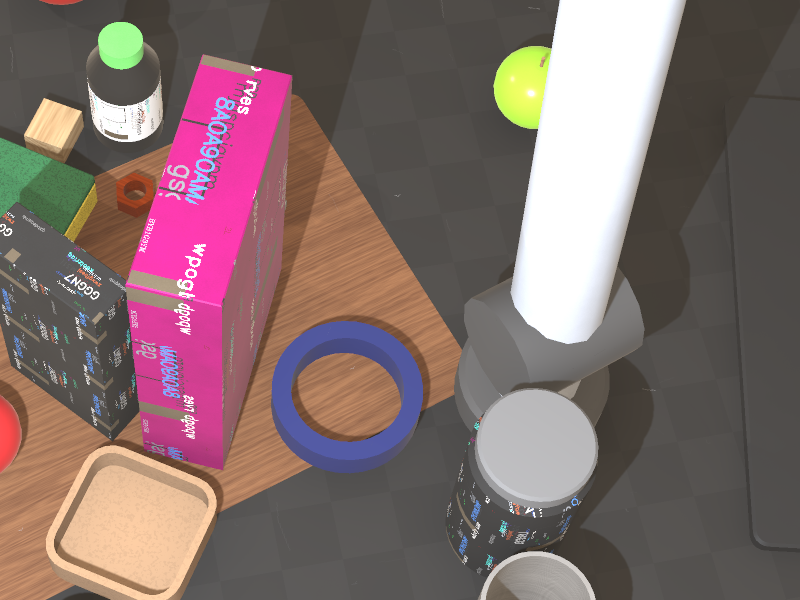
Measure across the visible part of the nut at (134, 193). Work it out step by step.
Physical size: about 3.2 cm
Edge pixels: (133, 173), (136, 217)
Size in the image = sqrt((136 - 133)^2 + (217 - 173)^2) = 44 px
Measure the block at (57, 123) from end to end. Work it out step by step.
Physical size: about 3.9 cm
Edge pixels: (42, 154), (66, 106)
Size in the image = sqrt((66 - 42)^2 + (154 - 106)^2) = 54 px
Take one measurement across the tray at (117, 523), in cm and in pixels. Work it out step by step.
Physical size: about 9.4 cm
Edge pixels: (64, 501), (199, 557)
Size in the image = sqrt((199 - 64)^2 + (557 - 501)^2) = 146 px
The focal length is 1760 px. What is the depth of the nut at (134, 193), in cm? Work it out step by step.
Distance = focal length * physical size / size in the image = 1760 * 3.2 / 44 = 128.0 cm
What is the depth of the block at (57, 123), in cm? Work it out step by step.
Distance = focal length * physical size / size in the image = 1760 * 3.9 / 54 = 127.1 cm
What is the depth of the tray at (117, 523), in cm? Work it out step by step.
Distance = focal length * physical size / size in the image = 1760 * 9.4 / 146 = 113.3 cm
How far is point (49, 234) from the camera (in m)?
1.04
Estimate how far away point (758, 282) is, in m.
1.26
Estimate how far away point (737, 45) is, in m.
1.36
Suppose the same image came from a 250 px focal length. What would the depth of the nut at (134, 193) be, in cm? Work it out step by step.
Distance = focal length * physical size / size in the image = 250 * 3.2 / 44 = 18.2 cm
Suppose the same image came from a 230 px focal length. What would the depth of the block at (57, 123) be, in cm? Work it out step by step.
Distance = focal length * physical size / size in the image = 230 * 3.9 / 54 = 16.6 cm
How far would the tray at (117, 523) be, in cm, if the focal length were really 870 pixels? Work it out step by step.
Distance = focal length * physical size / size in the image = 870 * 9.4 / 146 = 56.0 cm
